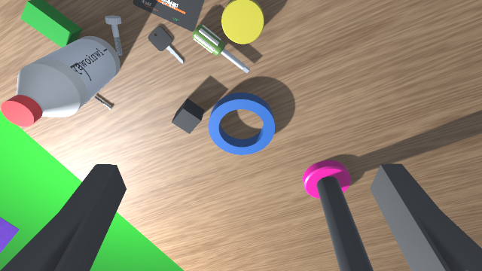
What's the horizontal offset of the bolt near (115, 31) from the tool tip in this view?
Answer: 17.5 cm to the left.
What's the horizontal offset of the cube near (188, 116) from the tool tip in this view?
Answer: 8.5 cm to the left.
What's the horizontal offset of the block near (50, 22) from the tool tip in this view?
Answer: 25.2 cm to the left.
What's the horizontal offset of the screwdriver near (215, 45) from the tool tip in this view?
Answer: 3.7 cm to the left.
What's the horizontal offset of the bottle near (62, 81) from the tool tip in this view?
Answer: 19.9 cm to the left.
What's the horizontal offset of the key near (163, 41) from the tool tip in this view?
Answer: 11.5 cm to the left.
